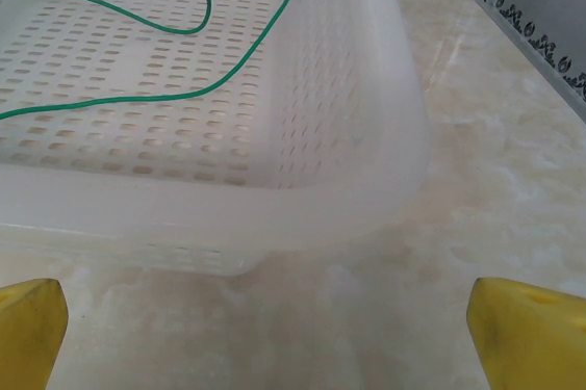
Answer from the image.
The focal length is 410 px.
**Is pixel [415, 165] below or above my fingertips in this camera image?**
Pixel [415, 165] appears above the fingertips in the camera image.

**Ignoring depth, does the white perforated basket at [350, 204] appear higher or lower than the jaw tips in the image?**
In the image, the white perforated basket at [350, 204] appears higher than the jaw tips.

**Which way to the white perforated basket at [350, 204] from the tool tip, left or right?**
Easy: right.

